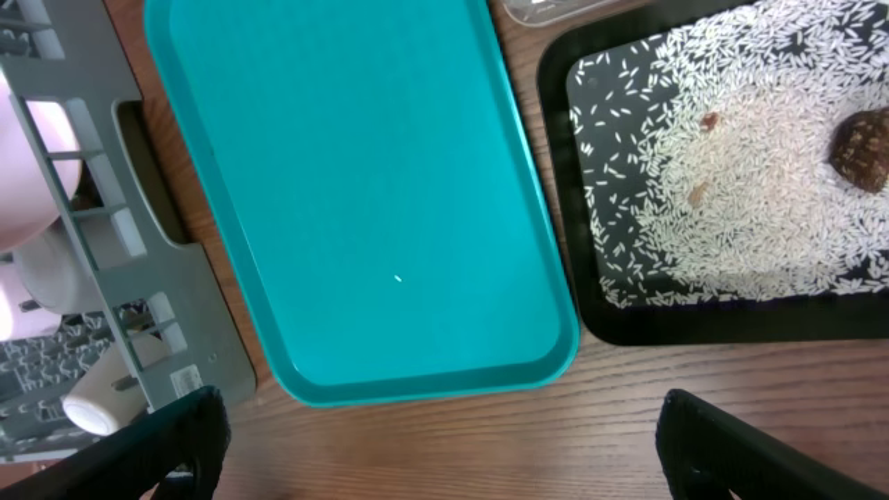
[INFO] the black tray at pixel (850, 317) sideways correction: Right 22.8cm.
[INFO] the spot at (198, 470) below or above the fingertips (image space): Below.
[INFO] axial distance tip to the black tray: 14.0cm.
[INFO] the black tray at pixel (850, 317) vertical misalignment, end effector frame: Down 6.7cm.
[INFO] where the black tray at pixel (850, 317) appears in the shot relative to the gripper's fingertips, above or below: Above.
